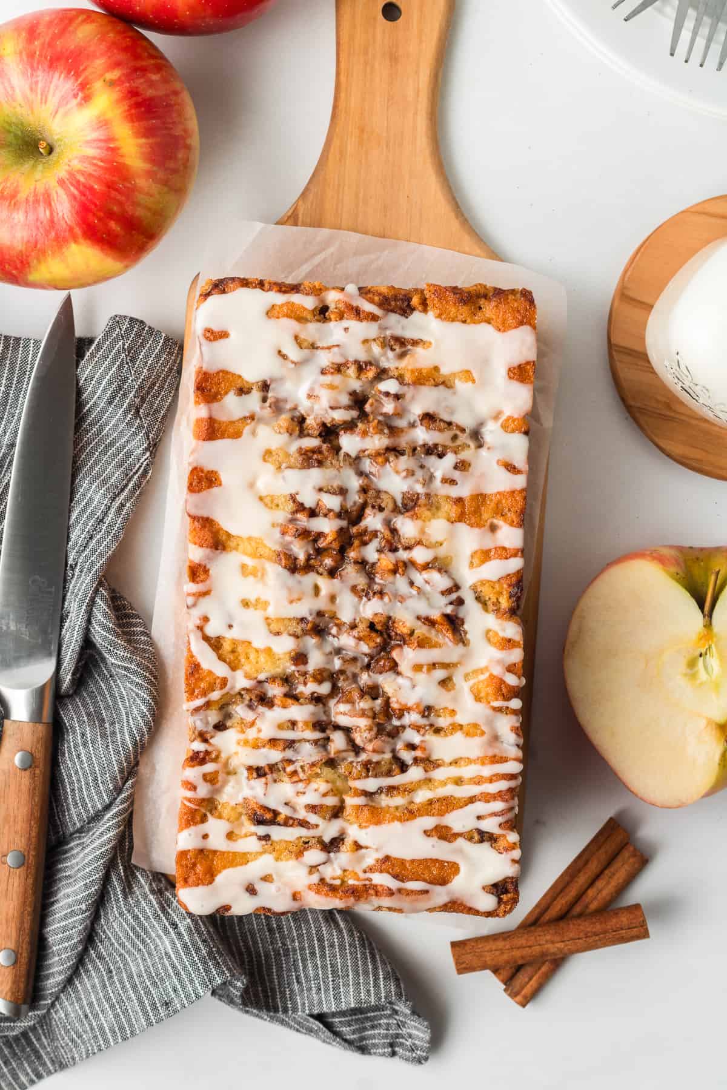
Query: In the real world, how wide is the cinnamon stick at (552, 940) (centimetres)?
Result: 1.3 cm
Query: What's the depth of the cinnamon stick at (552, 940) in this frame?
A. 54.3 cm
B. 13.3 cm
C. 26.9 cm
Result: A
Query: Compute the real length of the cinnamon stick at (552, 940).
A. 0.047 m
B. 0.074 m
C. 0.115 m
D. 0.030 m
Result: B
